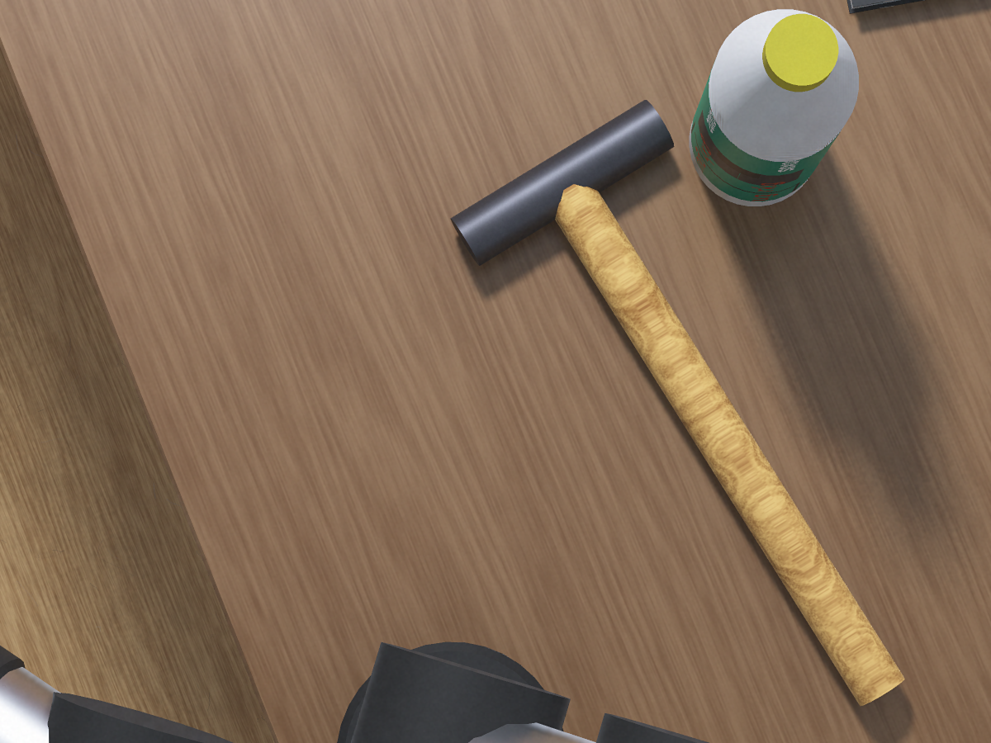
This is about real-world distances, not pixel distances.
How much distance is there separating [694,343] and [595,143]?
107mm

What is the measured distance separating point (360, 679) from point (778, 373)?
249mm

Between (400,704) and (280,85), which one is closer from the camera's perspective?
(400,704)

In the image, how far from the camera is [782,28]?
1076 mm

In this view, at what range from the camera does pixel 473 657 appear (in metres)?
1.219

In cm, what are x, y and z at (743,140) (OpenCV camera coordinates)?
(10.7, -10.0, 113.6)

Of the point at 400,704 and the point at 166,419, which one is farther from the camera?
the point at 166,419

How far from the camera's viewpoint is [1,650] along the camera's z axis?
1.094 m

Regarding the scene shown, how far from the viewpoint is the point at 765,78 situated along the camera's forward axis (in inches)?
43.27

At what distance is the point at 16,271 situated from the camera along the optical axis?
2.034m

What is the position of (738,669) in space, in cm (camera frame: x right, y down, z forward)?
(11.6, 14.2, 125.3)

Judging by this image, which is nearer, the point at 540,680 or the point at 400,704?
the point at 400,704

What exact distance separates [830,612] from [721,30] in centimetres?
28.8

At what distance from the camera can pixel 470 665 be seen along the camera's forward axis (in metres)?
1.219

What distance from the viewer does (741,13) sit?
1.285m

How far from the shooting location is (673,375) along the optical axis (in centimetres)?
124.3

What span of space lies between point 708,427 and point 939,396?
117 mm

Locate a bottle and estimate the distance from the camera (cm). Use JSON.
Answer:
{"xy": [772, 106], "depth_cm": 110.8}
